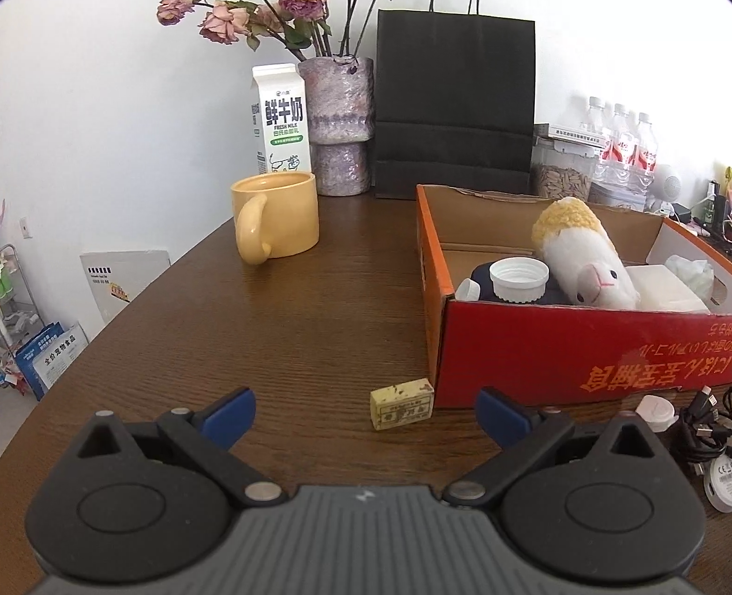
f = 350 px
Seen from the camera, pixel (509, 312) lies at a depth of 14.4 cm.
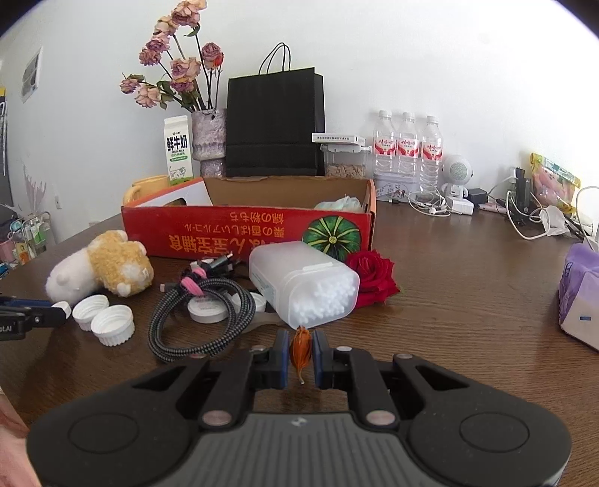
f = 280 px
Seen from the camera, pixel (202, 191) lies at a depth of 50.7 cm.
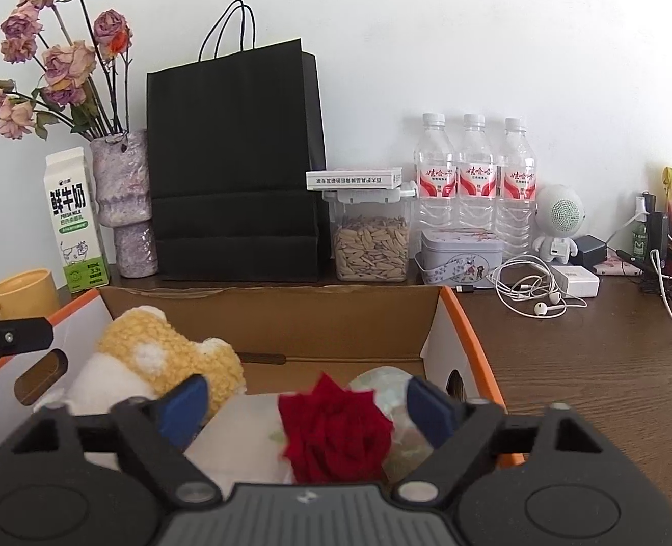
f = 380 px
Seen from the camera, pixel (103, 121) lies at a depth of 49.2 cm.
